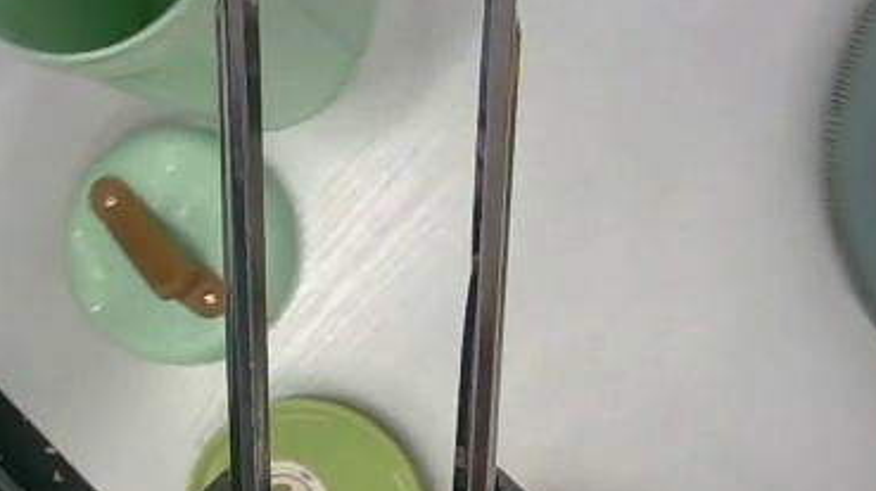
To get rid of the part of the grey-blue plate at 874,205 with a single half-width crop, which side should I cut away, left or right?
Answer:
right
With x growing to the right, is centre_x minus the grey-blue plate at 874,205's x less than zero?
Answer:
yes
